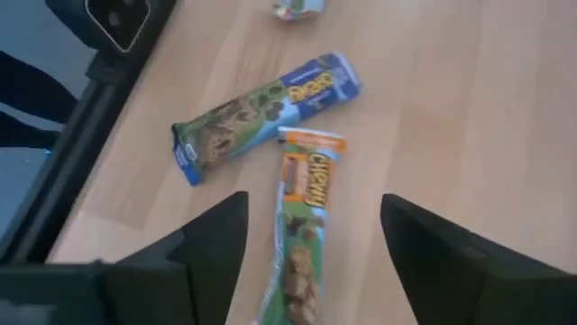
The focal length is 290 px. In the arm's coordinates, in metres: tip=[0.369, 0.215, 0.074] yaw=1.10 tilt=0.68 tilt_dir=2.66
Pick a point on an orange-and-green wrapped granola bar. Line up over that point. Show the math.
Orange-and-green wrapped granola bar: at (302, 226)
Spot straight below the gripper: (305, 228)
Offset right in the picture ≈ -0.002 m
Offset up in the picture ≈ 0.001 m
Picture right, in the arm's axes = (cos(yaw), sin(yaw)) = (cos(1.10), sin(1.10)) = (0.454, 0.891)
Picture up, in the arm's axes = (-sin(yaw), cos(yaw)) = (-0.891, 0.454)
Move = offset right · picture right + offset up · picture up = -0.002 · (0.454, 0.891) + 0.001 · (-0.891, 0.454) = (-0.002, -0.001) m
Goal = tip + move = (0.369, 0.215) + (-0.002, -0.001) = (0.367, 0.214) m
Distance to move = √((-0.002)² + (-0.001)²) = 0.002 m
Lined up before the move (within 0.02 m)? 0.002 < 0.02, so yes
